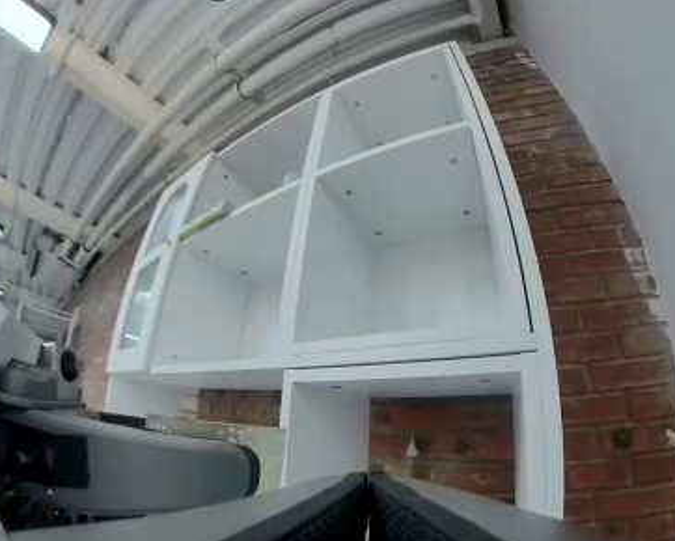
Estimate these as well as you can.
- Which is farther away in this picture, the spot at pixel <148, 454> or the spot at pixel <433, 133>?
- As for the spot at pixel <148, 454> and the spot at pixel <433, 133>, the farther away is the spot at pixel <433, 133>.
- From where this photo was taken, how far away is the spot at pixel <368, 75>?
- The spot at pixel <368, 75> has a depth from the camera of 581 mm.
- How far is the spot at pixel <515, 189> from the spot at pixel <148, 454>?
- The distance of the spot at pixel <515, 189> from the spot at pixel <148, 454> is about 366 mm.
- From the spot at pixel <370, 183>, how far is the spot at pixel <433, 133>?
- The distance from the spot at pixel <370, 183> to the spot at pixel <433, 133> is 134 mm.
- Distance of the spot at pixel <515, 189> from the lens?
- The spot at pixel <515, 189> has a depth from the camera of 279 mm.
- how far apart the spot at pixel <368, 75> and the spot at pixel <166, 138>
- The actual distance between the spot at pixel <368, 75> and the spot at pixel <166, 138> is close to 1443 mm.
